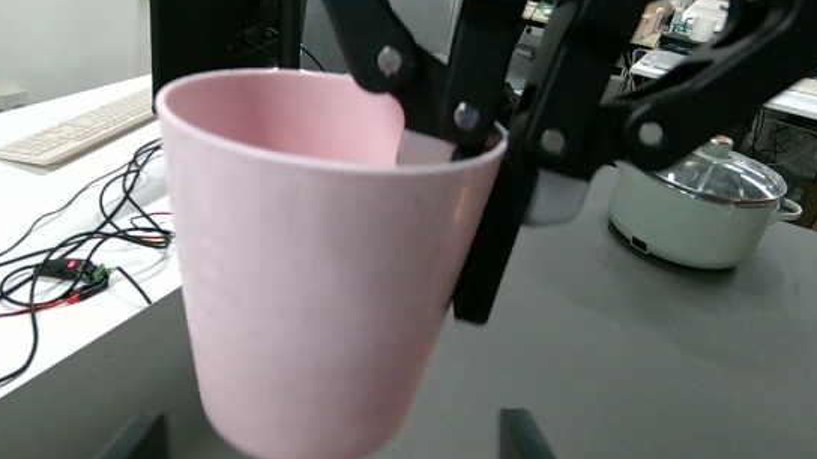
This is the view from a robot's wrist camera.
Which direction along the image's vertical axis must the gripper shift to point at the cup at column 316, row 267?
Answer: up
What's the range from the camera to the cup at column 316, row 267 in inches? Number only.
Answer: 4.9
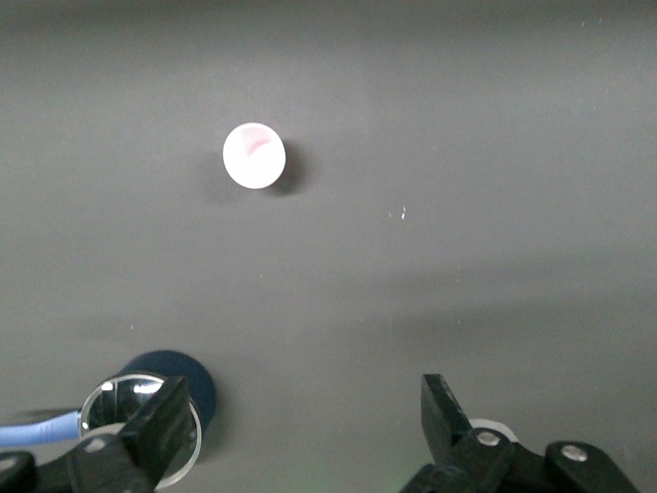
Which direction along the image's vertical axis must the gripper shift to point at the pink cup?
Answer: up
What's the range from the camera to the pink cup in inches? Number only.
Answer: 20.7
